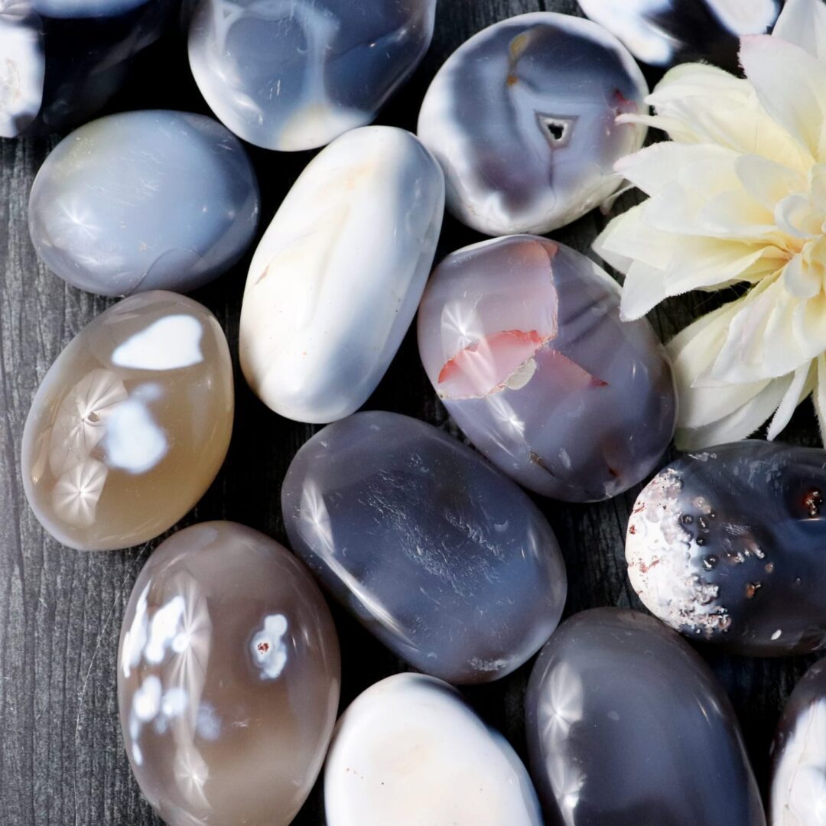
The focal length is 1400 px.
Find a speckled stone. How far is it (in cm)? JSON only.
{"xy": [424, 546], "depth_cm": 27.7}
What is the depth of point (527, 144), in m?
0.291
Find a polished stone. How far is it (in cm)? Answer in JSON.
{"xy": [341, 272], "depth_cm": 28.0}
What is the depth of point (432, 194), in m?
0.288
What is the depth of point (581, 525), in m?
0.301
